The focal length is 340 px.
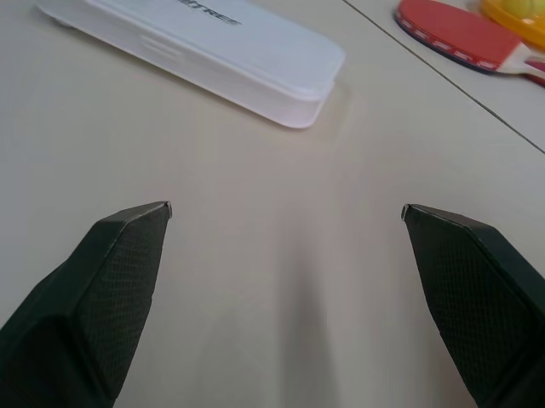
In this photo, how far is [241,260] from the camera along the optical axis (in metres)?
0.14

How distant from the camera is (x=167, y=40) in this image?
0.582ft

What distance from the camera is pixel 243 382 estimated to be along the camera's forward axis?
4.38 inches

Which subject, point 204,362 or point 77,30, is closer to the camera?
point 204,362

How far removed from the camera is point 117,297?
0.216 ft

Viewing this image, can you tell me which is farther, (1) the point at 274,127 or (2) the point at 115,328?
(1) the point at 274,127

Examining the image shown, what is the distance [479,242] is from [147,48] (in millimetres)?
186

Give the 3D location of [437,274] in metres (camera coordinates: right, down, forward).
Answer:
(0.041, 0.017, 0.081)

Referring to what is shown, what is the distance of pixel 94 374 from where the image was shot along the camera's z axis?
5.9 centimetres

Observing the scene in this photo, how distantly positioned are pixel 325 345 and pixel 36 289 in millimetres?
99

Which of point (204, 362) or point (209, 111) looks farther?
point (209, 111)

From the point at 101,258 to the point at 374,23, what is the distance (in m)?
0.36

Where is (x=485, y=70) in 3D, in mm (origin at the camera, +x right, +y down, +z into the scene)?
(211, -130, 322)

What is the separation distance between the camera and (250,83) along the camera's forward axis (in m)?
0.18

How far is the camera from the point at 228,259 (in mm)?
137

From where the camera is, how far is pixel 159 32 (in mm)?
177

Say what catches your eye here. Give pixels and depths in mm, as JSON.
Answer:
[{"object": "box", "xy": [205, 51], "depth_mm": 176}]
